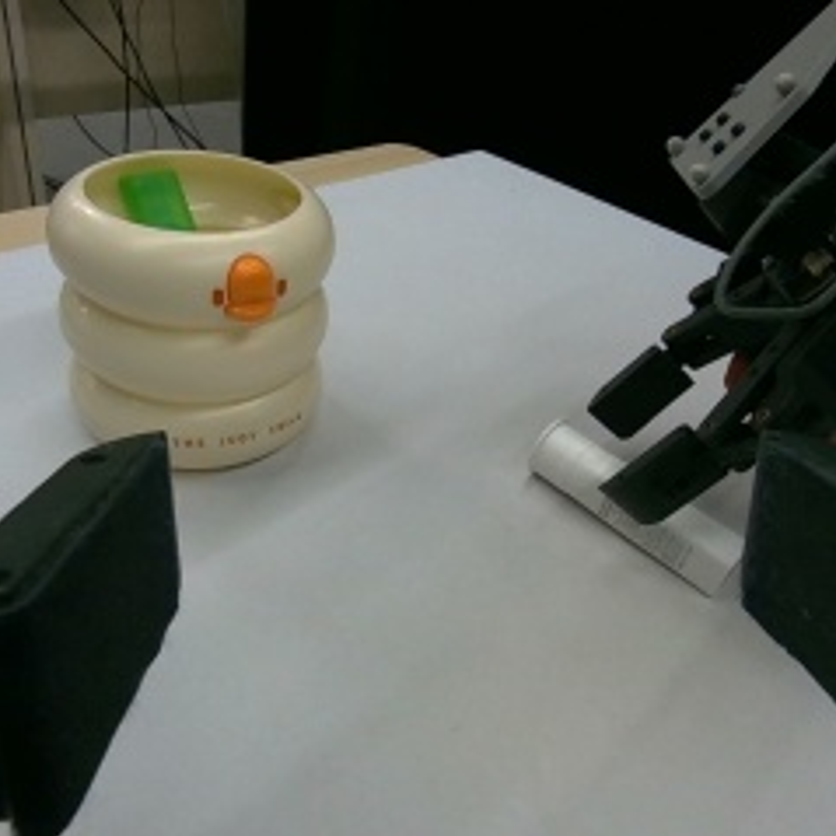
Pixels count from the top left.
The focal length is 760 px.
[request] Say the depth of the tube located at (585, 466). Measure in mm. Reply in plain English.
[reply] Measured from the camera, the tube located at (585, 466) is 302mm away.
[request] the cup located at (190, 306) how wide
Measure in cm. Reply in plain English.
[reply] The real-world width of the cup located at (190, 306) is close to 9.5cm.
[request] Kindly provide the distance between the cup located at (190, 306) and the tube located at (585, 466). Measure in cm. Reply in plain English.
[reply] The tube located at (585, 466) lies at a distance from the cup located at (190, 306) of about 16.3cm.
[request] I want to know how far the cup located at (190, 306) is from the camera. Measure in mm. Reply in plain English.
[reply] From the viewpoint of this photo, the cup located at (190, 306) is 247mm away.
